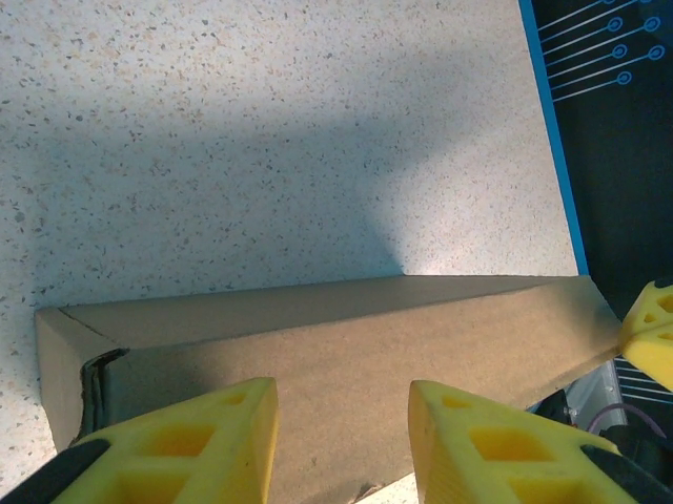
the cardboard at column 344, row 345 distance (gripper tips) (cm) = 5
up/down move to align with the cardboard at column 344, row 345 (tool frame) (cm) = down by 2
